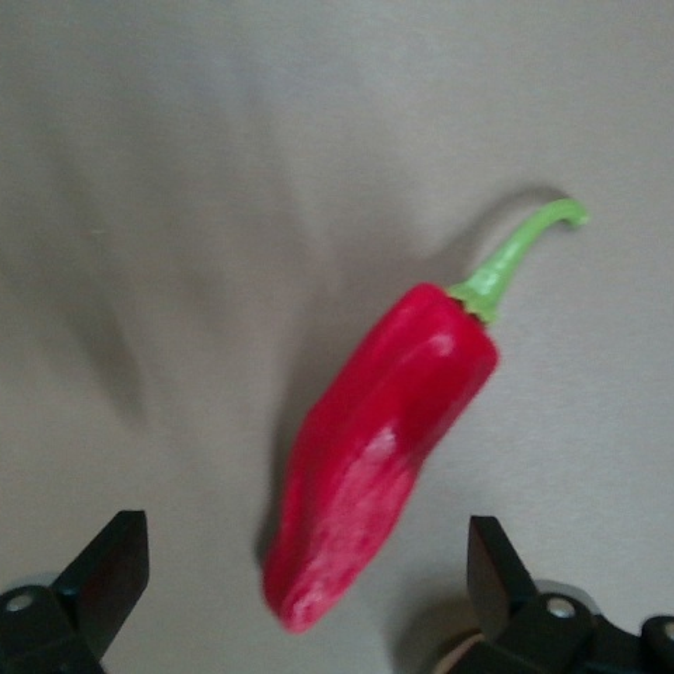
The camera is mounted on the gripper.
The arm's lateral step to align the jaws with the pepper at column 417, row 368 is 3 cm to the right.
